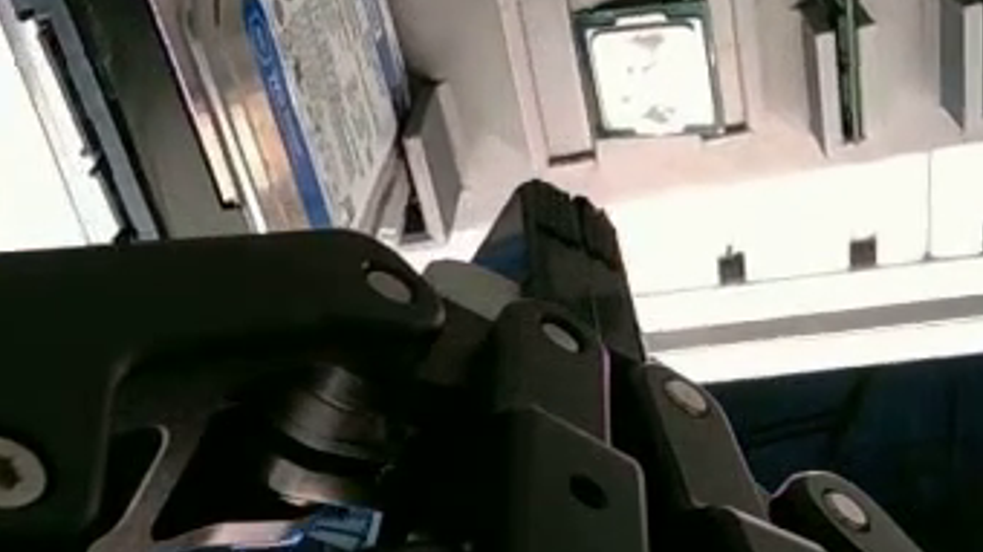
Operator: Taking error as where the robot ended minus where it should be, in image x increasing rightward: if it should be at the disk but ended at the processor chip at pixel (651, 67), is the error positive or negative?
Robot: positive
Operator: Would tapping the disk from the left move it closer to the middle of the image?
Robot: yes
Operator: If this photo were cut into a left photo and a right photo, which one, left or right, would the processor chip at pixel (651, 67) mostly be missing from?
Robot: left
